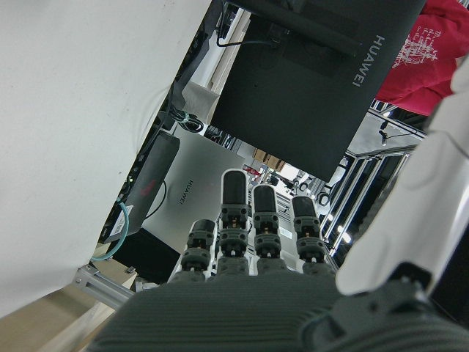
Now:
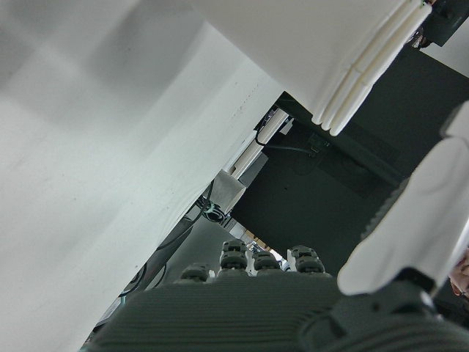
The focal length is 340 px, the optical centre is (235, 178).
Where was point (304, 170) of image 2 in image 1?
[270, 63]
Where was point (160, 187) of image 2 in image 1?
[108, 84]
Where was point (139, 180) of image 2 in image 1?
[77, 73]
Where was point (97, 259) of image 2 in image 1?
[69, 157]
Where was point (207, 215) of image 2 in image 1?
[185, 125]
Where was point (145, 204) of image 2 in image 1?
[98, 102]
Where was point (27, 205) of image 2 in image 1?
out of view
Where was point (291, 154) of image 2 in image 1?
[254, 50]
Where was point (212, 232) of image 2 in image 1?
[201, 145]
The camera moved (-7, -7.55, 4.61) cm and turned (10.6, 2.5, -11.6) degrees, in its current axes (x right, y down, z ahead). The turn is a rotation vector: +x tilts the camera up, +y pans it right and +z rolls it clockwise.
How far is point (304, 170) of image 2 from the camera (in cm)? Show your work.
In image 1: (270, 63)
Lens distortion: small
Corrected for the turn = (270, 63) rotated by (-10.6, -2.5, 11.6) degrees = (269, 137)
Shift in x = 269 − 304 = -35 px
Pixels from centre = 269 − 235 = 34 px
Depth = (focal length × move right − pixels from centre × move ahead) ÷ shift = (340 × (-7) − 34 × 4.61) ÷ (-35) = (-2380 − 156.74) ÷ (-35) = -2536.74 ÷ (-35) = 72.5 cm
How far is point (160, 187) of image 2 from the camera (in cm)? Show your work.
In image 1: (108, 84)
Lens distortion: small
Corrected for the turn = (108, 84) rotated by (-10.6, -2.5, 11.6) degrees = (111, 124)
Shift in y = 124 − 187 = -63 px
Pixels from centre = 124 − 178 = -54 px
Depth = (focal length × move down − pixels from centre × move ahead) ÷ shift = (340 × (-7.55) − (-54) × 4.61) ÷ (-63) = (-2567 − (-248.94)) ÷ (-63) = -2318.06 ÷ (-63) = 36.8 cm
